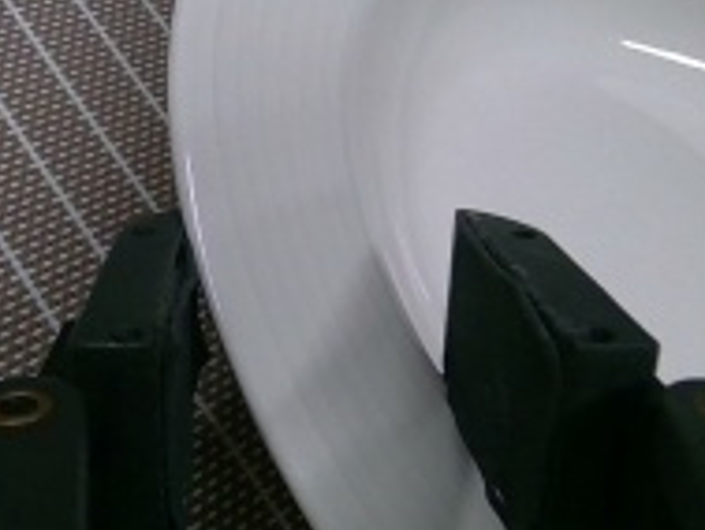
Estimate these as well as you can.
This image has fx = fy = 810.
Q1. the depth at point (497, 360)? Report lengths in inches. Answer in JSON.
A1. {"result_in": 3.5}

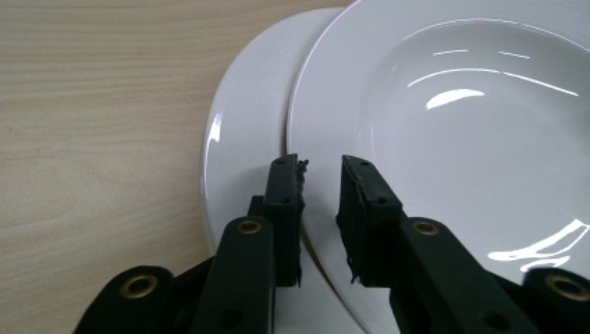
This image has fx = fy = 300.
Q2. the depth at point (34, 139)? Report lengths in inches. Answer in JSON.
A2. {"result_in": 5.2}

